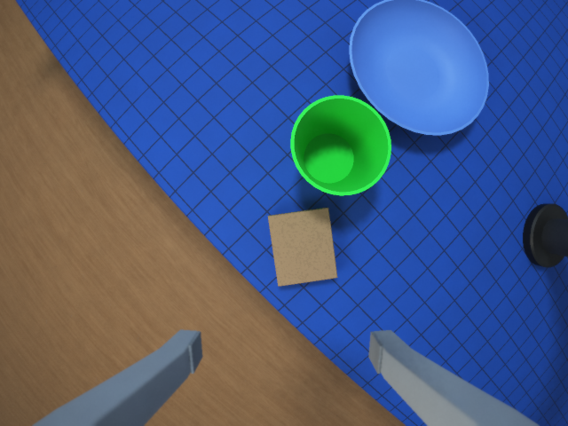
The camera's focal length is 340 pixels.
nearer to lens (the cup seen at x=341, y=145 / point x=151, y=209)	cup seen at x=341, y=145
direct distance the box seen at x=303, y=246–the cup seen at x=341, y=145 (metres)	0.123
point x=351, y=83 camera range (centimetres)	37.7
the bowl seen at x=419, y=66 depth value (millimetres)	372
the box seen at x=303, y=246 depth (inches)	14.1
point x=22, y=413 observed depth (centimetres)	113.7
